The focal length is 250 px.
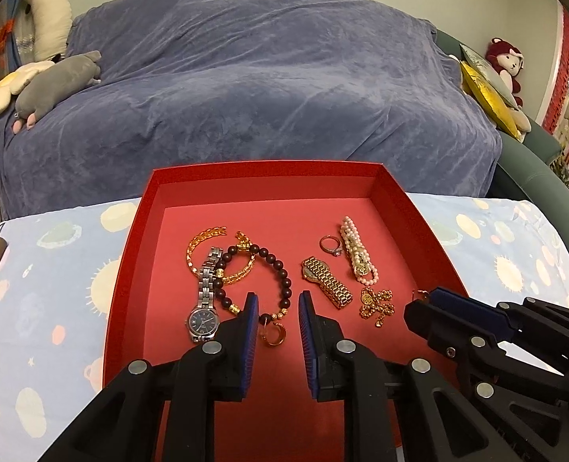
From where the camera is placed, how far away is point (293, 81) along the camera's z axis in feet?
2.06

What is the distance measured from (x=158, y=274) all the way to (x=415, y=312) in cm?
19.0

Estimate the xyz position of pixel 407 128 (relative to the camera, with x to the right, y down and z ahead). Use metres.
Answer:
(0.396, -0.334, 0.677)

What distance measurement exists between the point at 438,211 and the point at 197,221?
300 mm

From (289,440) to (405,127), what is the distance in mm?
828

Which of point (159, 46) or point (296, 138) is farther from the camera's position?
point (159, 46)

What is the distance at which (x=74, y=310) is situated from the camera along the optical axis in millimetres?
147

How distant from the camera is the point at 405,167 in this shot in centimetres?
73.4

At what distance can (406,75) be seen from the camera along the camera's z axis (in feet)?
2.81

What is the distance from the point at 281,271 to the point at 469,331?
0.14 metres

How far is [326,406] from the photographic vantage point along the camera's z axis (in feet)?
0.43

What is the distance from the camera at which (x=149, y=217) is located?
193 millimetres

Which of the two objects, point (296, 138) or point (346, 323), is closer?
point (346, 323)

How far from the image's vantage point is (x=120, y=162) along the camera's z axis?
0.58 meters

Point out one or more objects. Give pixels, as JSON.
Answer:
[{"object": "gold chain bracelet", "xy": [202, 239]}, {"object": "red doll", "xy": [504, 60]}, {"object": "small gold hoop", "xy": [274, 332]}]

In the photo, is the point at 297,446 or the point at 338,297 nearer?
the point at 297,446

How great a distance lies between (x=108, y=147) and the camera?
0.54 m

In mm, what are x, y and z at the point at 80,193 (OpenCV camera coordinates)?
(-652, -127, 584)
